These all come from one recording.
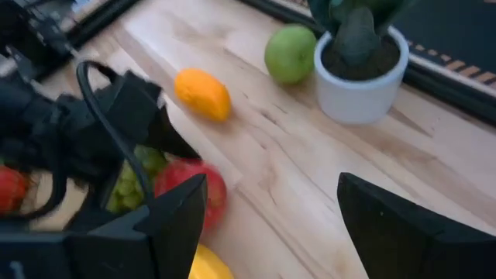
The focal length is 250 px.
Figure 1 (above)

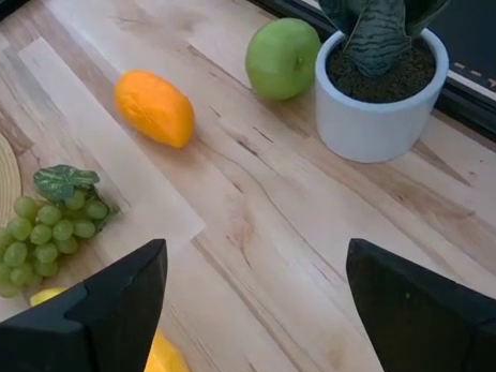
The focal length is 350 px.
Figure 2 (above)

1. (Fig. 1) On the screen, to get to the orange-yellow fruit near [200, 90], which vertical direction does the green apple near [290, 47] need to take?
down
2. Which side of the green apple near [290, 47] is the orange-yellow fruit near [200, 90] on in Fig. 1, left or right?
left
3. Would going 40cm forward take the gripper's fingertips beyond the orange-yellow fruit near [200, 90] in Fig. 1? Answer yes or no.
yes
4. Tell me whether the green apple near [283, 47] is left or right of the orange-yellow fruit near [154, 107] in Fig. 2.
right
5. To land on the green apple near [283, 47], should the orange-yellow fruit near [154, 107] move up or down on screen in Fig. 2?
up
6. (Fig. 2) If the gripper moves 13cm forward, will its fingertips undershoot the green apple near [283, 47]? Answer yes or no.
yes
